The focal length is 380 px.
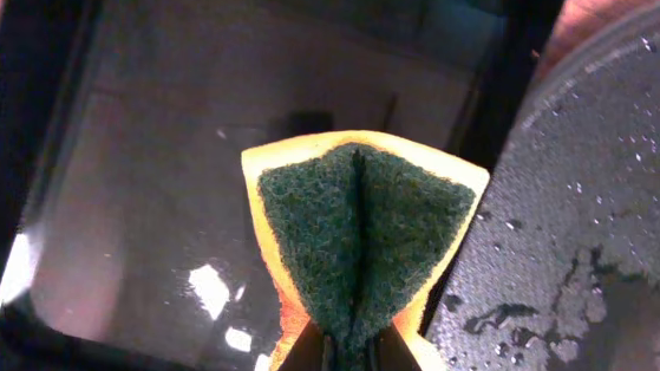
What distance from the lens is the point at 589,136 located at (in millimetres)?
195

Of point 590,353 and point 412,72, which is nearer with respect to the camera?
point 412,72

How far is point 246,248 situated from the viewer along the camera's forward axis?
18.8 cm

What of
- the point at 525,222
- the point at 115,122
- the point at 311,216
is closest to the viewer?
the point at 311,216

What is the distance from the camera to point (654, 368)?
0.718ft

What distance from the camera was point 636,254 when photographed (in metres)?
0.208

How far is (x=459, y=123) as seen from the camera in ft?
0.614

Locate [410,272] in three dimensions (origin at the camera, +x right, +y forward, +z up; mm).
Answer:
(17, 81, -19)

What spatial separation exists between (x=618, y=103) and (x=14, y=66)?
10.65 inches

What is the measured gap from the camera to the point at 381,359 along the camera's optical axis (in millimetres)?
66

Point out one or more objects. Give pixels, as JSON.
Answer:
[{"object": "sponge", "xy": [358, 230]}]

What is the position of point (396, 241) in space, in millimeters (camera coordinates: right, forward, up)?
(15, 84, -12)

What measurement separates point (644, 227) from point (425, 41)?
162 mm

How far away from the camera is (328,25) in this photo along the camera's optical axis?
0.582ft

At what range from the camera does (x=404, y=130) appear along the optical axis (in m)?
0.186

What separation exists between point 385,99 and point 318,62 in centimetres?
3.6

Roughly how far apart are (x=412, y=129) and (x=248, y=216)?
9.0cm
